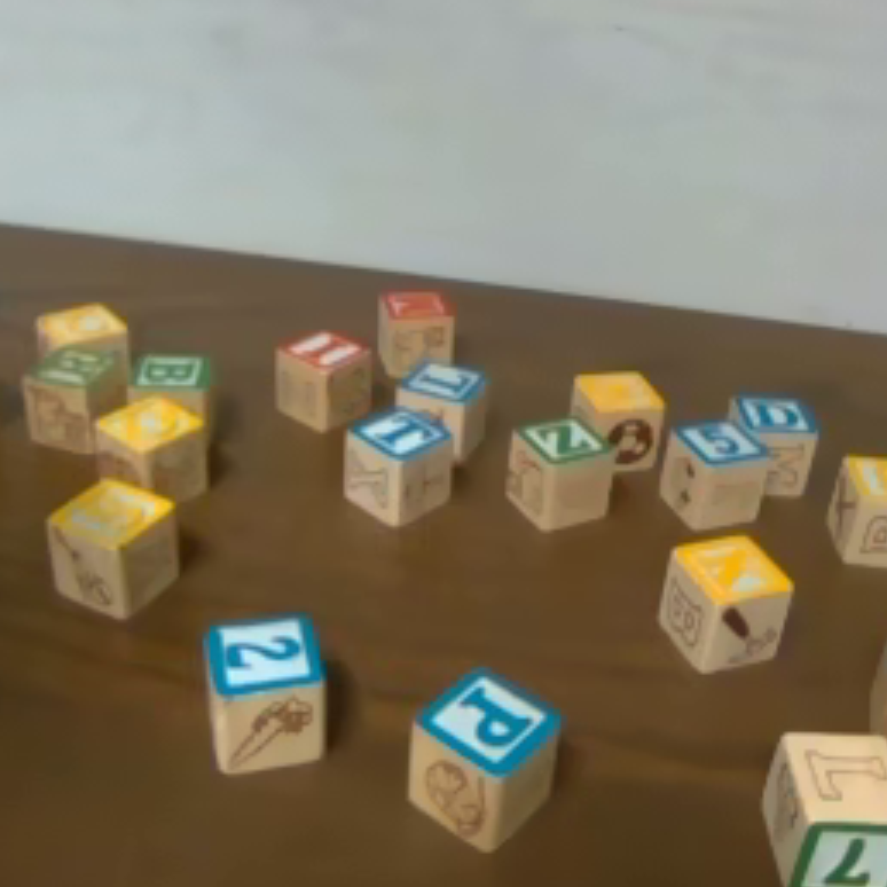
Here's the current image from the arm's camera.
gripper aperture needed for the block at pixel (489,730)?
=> To fit around the block at pixel (489,730), the fingers should spread 4.2 centimetres.
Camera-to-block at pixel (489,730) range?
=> From where the picture was taken, the block at pixel (489,730) is about 29.3 centimetres away.
